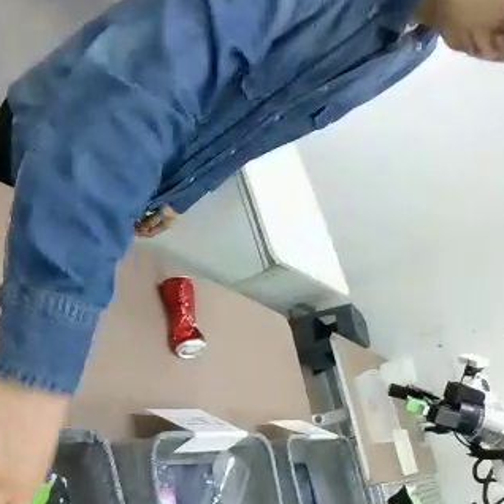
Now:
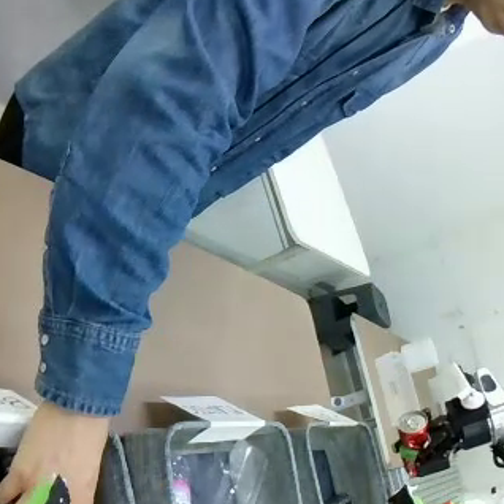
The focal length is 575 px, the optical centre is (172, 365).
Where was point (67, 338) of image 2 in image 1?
moved
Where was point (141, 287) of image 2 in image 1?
moved
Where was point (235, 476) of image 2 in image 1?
[218, 486]
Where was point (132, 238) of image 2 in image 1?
moved
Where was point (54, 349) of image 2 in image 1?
moved
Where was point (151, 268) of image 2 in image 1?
moved
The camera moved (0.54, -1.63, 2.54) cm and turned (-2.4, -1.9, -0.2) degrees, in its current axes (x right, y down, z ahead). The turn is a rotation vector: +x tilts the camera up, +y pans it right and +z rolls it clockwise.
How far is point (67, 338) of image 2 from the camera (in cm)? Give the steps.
Match in image 1: it moved, so can't triangulate
Estimated depth ≈ 47.7 cm
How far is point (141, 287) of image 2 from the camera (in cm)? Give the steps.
Match in image 1: it moved, so can't triangulate
Estimated depth ≈ 48.9 cm
